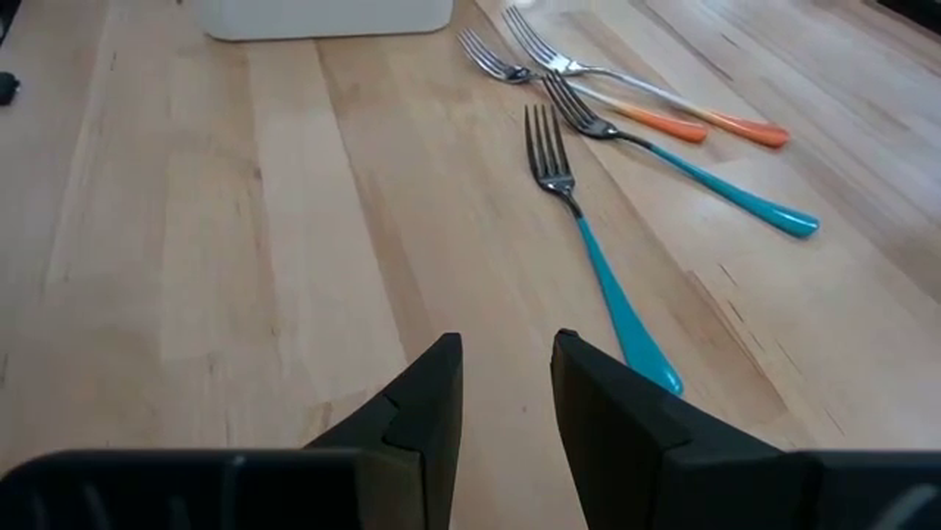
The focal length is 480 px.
If the orange-handled fork at x=762, y=133 were perfectly sharp in this shot, would any blur on the teal-handled fork at x=644, y=358 come from it being in front of the focus or behind the focus?
In front of the focus.
If the blue-handled fork at x=791, y=221 is to end up where the teal-handled fork at x=644, y=358 is now, must it go left or right in the camera view?
Left.
Which side of the teal-handled fork at x=644, y=358, right or left, should a spoon go if it must sit between the teal-handled fork at x=644, y=358 and the blue-handled fork at x=791, y=221 in the picture?
Right.
Relative to the orange-handled fork at x=762, y=133, is a rightward gripper move in the camera view a move toward or away from it?
Toward.
For the slowest grab of the orange-handled fork at x=762, y=133, should the gripper parked at the left or right edge of the picture be used?
Left.
